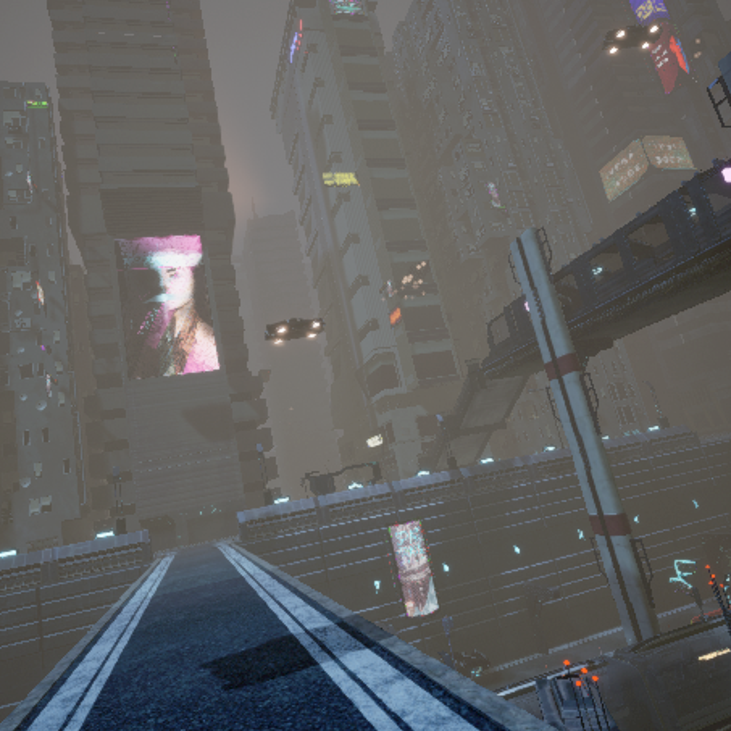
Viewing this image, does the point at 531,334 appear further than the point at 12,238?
No

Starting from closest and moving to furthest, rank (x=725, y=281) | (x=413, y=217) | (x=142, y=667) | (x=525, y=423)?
1. (x=142, y=667)
2. (x=725, y=281)
3. (x=413, y=217)
4. (x=525, y=423)

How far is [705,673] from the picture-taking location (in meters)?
24.4

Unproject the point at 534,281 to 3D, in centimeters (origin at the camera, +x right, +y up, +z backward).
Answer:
(1011, 503, -3222)

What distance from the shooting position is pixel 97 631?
10998 millimetres

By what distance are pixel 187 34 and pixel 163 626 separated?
233ft

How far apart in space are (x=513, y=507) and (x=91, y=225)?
48381 millimetres

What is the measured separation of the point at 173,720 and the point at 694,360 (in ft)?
289

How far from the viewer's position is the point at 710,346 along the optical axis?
76.0 m

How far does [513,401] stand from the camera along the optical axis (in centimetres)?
4541

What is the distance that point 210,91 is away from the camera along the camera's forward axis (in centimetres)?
6029

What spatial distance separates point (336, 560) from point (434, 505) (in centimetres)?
861

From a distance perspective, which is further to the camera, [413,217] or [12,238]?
[413,217]

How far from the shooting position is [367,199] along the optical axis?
223ft

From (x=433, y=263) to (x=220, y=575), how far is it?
54178 millimetres

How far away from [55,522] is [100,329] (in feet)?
59.7

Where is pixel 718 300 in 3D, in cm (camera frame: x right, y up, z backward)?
(4961, 902, -7743)

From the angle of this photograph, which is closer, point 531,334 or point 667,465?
point 531,334

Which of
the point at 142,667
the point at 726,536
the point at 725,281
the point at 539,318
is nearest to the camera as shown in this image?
the point at 142,667

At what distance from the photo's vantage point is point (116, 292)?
155 ft

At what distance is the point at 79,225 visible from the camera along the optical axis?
167 ft

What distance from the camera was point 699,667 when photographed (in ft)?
81.1

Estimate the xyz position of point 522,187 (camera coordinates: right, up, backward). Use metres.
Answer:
(20.48, 23.48, -70.85)
